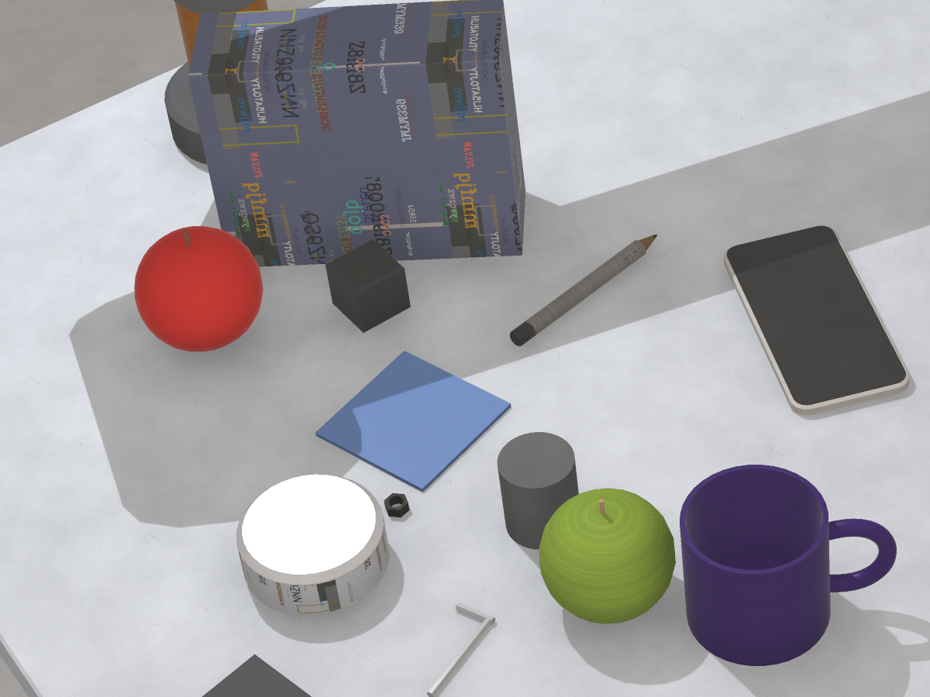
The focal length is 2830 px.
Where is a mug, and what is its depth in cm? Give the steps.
Pixel: (760, 537)
Endpoints: (714, 655), (815, 489)
Size in pixels = √((815 − 714)² + (655 − 489)²) = 194 px
Physical size ≈ 10.8 cm
Depth = focal length × physical size ÷ size in pixels = 2830 × 10.8 ÷ 194 = 157.5 cm
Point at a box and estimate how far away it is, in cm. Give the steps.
Pixel: (362, 130)
Endpoints: (202, 143), (517, 126)
Size in pixels = √((517 − 202)² + (143 − 126)²) = 315 px
Physical size ≈ 19.6 cm
Depth = focal length × physical size ÷ size in pixels = 2830 × 19.6 ÷ 315 = 176.1 cm
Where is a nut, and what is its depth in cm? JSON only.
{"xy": [396, 500], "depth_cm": 166.5}
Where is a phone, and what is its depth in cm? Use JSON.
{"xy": [815, 321], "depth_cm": 173.0}
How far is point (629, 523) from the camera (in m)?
1.546
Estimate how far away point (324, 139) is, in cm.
175.2
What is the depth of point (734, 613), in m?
1.525
